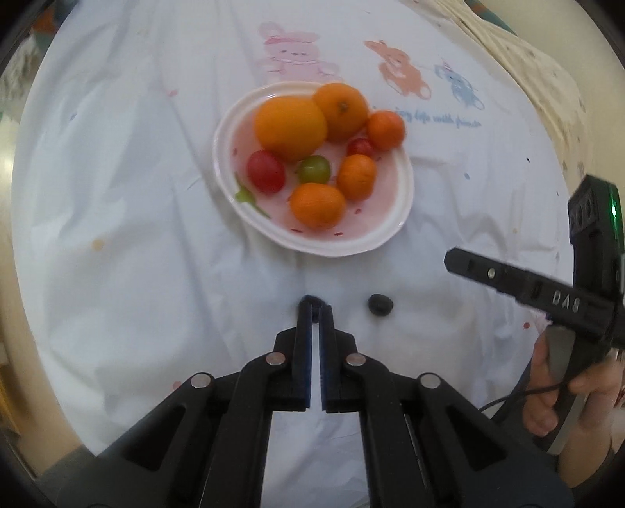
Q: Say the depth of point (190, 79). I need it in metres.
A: About 0.188 m
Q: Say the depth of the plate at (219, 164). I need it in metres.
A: About 0.174 m
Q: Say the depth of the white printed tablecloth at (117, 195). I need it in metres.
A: About 0.143 m
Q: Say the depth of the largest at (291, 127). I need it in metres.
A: About 0.173 m
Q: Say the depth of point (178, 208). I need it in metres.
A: About 0.168 m
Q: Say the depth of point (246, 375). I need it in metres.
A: About 0.069 m
